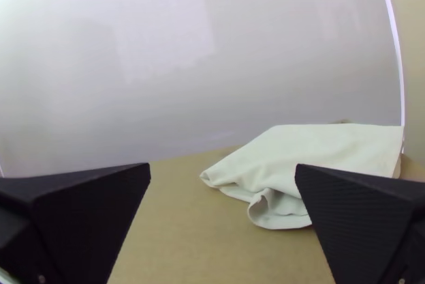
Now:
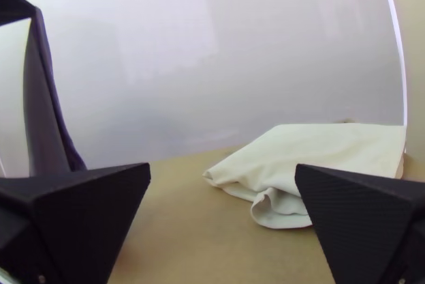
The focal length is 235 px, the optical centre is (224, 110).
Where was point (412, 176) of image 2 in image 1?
[409, 176]
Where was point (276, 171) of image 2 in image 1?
[273, 172]
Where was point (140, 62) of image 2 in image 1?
[137, 63]
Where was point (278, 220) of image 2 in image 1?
[275, 220]
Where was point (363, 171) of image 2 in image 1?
[360, 171]
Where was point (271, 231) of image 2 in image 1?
[268, 231]
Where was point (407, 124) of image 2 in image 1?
[405, 124]
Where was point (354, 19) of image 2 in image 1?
[351, 21]
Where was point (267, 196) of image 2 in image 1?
[263, 197]
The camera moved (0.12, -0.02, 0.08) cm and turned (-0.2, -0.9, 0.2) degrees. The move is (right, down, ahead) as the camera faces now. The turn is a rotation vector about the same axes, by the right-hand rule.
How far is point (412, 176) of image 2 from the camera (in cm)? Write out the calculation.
Match in image 1: (409, 176)
Lens distortion: too large to triangulate
Depth ≈ 24.6 cm
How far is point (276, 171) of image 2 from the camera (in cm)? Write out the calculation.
Match in image 1: (273, 172)
Lens distortion: small
Without the rotation = (273, 172) rotated by (0.2, 0.9, -0.2) degrees = (277, 171)
Shift in x = 277 − 276 = 1 px, too small to triangulate
Depth ≈ 30.7 cm
